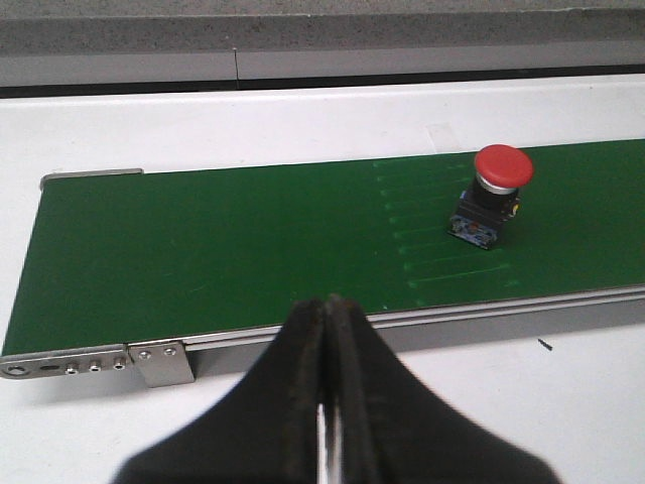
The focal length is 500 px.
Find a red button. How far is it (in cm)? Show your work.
Location: (505, 165)
Edges: (476, 157), (532, 176)
Size in the image = sqrt((532 - 476)**2 + (176 - 157)**2) = 59 px
Physical size ~ 3.8 cm
Depth = focal length * physical size / size in the image = 500 * 3.8 / 59 = 32.2 cm
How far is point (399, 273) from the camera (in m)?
0.362
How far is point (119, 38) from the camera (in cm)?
51.1
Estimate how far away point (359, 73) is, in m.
0.598
